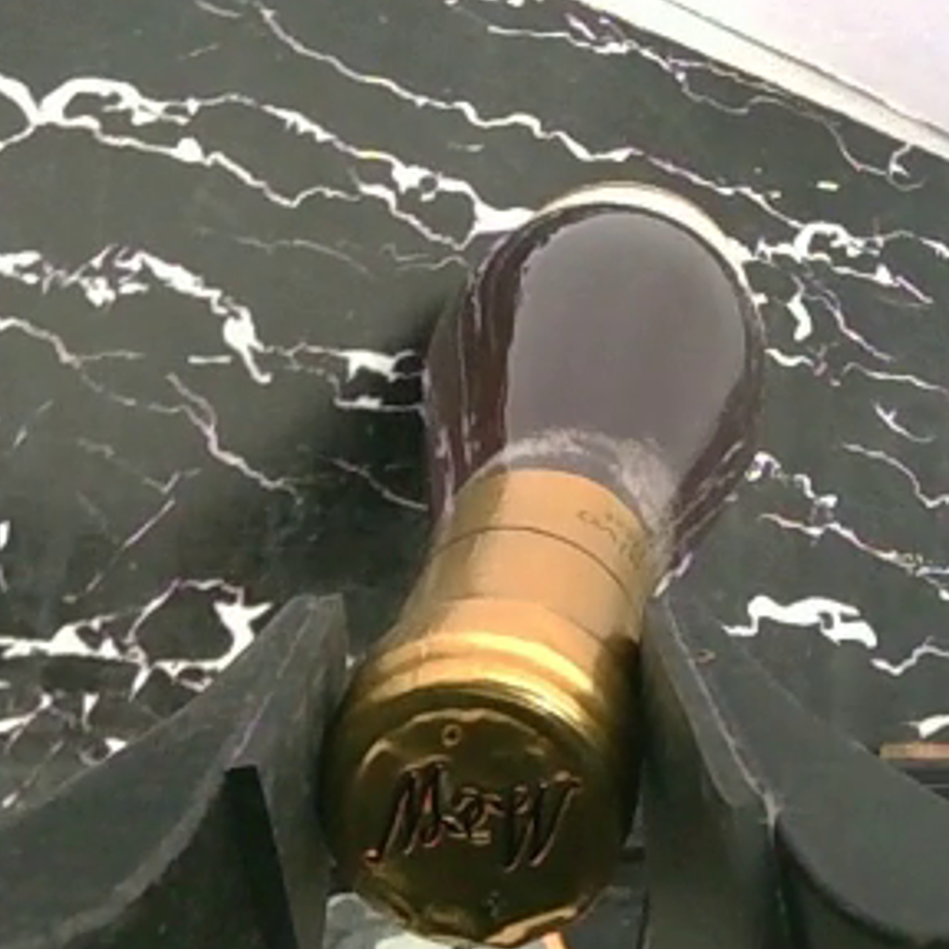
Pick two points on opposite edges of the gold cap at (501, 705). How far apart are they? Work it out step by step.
Real span ≈ 2.3 cm
Endpoints: (353, 688), (635, 721)
Span in the image = sqrt((635 - 353)^2 + (721 - 688)^2) = 284 px
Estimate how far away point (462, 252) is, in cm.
44.2
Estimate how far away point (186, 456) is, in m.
0.376
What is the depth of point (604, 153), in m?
0.484
